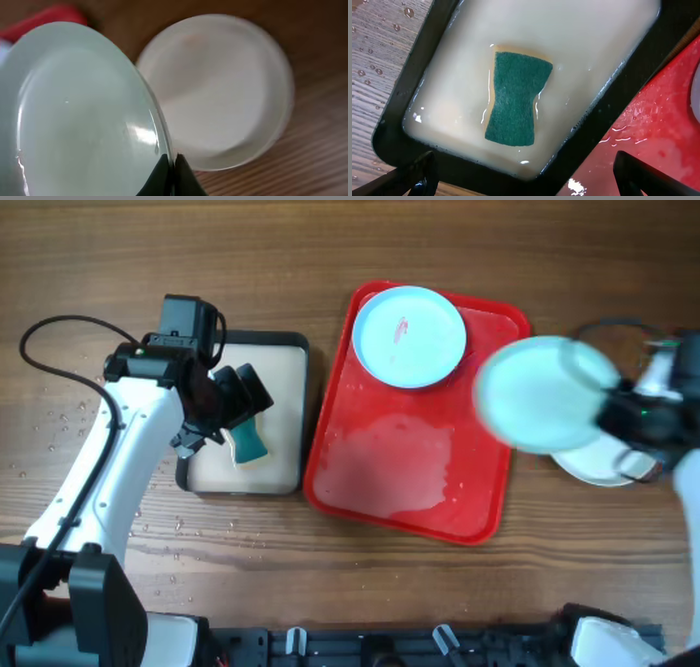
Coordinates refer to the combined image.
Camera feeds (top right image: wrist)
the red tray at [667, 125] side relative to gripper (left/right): right
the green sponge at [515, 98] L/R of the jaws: left
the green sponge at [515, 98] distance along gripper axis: 9.3 cm
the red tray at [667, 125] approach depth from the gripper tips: 12.9 cm
